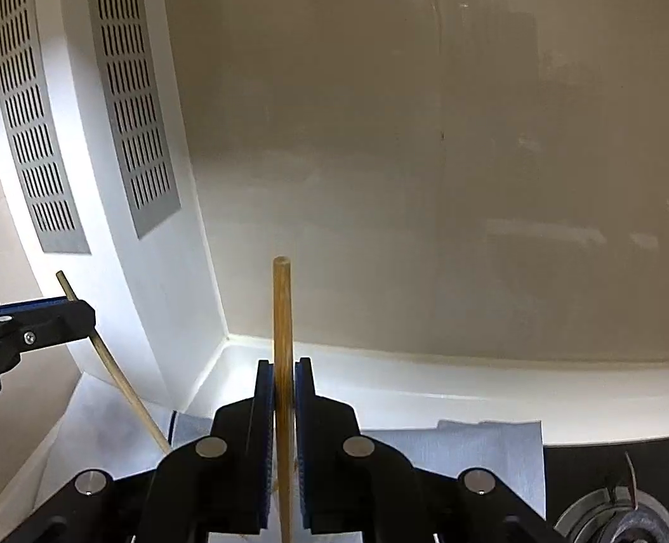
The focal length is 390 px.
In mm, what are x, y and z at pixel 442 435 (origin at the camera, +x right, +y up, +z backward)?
(125, -180, -398)

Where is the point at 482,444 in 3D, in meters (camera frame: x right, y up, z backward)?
(0.167, -0.185, -0.376)

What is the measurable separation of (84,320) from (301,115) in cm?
27.6

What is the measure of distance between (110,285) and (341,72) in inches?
11.35

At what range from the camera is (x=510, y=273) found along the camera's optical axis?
388 millimetres

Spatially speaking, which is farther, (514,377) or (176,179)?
(514,377)

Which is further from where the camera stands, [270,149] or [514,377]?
[514,377]

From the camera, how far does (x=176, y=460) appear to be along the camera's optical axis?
0.223ft

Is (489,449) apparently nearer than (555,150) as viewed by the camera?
No

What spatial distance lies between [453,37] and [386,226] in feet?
0.650

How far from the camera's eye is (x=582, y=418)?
402 mm

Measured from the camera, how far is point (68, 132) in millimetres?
243

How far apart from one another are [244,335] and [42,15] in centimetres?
44.5

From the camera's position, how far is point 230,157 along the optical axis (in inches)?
15.12

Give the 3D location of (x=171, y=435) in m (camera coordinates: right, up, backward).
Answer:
(-0.181, -0.187, -0.386)

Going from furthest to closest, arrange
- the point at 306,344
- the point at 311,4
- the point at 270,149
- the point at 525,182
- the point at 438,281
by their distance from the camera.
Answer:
the point at 306,344 > the point at 438,281 > the point at 270,149 > the point at 525,182 > the point at 311,4

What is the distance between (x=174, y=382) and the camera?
0.391 meters

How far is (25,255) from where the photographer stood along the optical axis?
12.54 inches

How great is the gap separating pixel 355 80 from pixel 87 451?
0.490 m

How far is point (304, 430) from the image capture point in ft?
0.278

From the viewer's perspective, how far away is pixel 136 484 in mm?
65

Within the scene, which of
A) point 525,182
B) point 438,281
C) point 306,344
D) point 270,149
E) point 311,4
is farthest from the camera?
point 306,344

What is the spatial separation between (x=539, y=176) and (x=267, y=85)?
0.896ft
